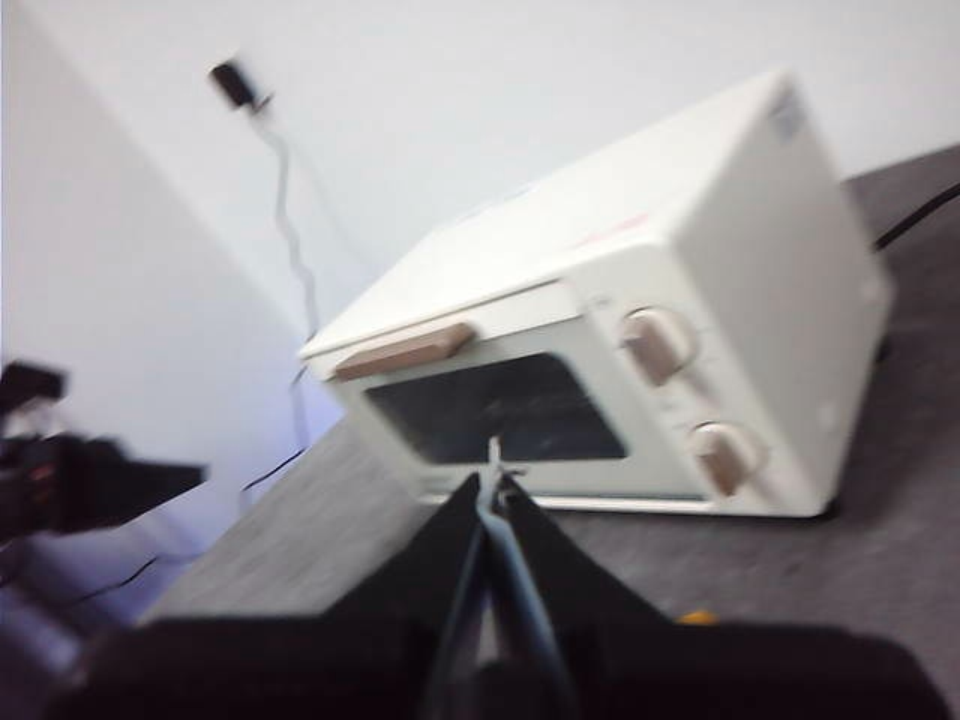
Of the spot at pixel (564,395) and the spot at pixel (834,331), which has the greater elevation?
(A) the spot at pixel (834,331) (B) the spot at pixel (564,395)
B
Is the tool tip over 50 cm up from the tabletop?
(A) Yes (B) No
B
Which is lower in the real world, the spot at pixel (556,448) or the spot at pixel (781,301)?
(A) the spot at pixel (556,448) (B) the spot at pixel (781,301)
A
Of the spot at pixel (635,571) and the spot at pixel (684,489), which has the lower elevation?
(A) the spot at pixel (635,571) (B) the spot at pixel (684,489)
A
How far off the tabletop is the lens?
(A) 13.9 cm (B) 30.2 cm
B
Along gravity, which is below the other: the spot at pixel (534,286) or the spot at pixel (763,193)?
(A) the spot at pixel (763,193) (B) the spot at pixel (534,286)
A
